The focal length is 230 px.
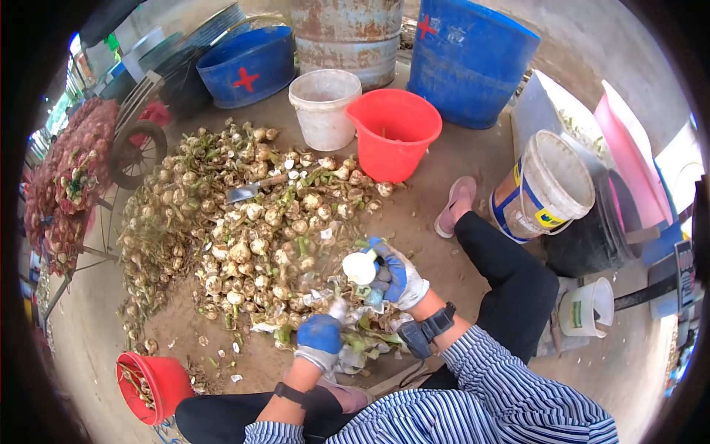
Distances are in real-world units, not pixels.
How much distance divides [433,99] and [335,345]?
1082mm

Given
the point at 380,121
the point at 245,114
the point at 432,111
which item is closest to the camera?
the point at 432,111

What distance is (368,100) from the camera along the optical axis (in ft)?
2.103

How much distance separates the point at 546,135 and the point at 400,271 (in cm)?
72.3

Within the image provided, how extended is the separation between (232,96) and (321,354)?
123.7cm

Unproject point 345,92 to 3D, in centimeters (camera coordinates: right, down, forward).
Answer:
(-7.7, -56.9, 80.2)

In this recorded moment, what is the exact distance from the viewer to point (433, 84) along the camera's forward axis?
844 mm

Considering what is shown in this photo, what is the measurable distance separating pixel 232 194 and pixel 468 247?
0.823 metres

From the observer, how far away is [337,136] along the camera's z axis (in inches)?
31.39

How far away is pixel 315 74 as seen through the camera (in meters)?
0.727

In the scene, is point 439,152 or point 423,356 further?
point 439,152

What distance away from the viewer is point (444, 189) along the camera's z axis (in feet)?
2.674

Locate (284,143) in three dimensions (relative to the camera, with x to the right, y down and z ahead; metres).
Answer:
(-0.345, -0.384, 0.893)

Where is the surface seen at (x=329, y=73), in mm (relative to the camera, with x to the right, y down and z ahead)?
(-137, -620, 729)

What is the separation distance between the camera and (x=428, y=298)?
35.6 centimetres

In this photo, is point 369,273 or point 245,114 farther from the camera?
point 245,114

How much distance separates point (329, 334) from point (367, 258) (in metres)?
0.158

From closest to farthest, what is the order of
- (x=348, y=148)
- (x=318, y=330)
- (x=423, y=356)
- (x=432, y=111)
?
(x=423, y=356), (x=318, y=330), (x=432, y=111), (x=348, y=148)

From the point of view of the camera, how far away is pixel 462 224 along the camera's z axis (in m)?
0.643

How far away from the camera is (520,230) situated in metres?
0.675

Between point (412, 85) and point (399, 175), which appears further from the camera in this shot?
point (412, 85)

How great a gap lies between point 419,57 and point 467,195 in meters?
0.689

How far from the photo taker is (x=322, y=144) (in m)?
0.822
